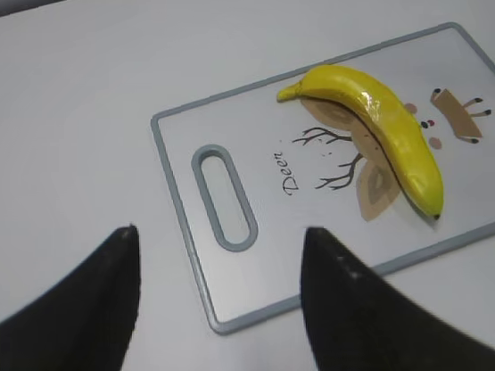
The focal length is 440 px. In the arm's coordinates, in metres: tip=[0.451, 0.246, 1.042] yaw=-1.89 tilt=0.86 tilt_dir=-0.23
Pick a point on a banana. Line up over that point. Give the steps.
Banana: at (345, 86)
Spot straight below the gripper: (249, 345)
Offset right in the picture ≈ 0.102 m
Offset up in the picture ≈ 0.229 m
Picture right, in the arm's axes = (cos(yaw), sin(yaw)) = (cos(-1.89), sin(-1.89)) = (-0.314, -0.949)
Picture up, in the arm's axes = (-sin(yaw), cos(yaw)) = (0.949, -0.314)
Move = offset right · picture right + offset up · picture up = 0.102 · (-0.314, -0.949) + 0.229 · (0.949, -0.314) = (0.185, -0.169) m
Target = tip + move = (0.451, 0.246) + (0.185, -0.169) = (0.636, 0.077) m
Distance to move = √(0.185² + (-0.169)²) = 0.251 m
Lined up to begin with (within 0.02 m)? 0.251 ≥ 0.02, so no
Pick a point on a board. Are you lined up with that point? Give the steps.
Board: at (300, 163)
Spot straight below the gripper: (249, 345)
Offset right in the picture ≈ 0.055 m
Offset up in the picture ≈ 0.161 m
Picture right, in the arm's axes = (cos(yaw), sin(yaw)) = (cos(-1.89), sin(-1.89)) = (-0.314, -0.949)
Picture up, in the arm's axes = (-sin(yaw), cos(yaw)) = (0.949, -0.314)
Move = offset right · picture right + offset up · picture up = 0.055 · (-0.314, -0.949) + 0.161 · (0.949, -0.314) = (0.136, -0.103) m
Target = tip + move = (0.451, 0.246) + (0.136, -0.103) = (0.587, 0.143) m
Distance to move = √(0.136² + (-0.103)²) = 0.171 m
Lined up (within 0.02 m)? 0.171 ≥ 0.02, so no
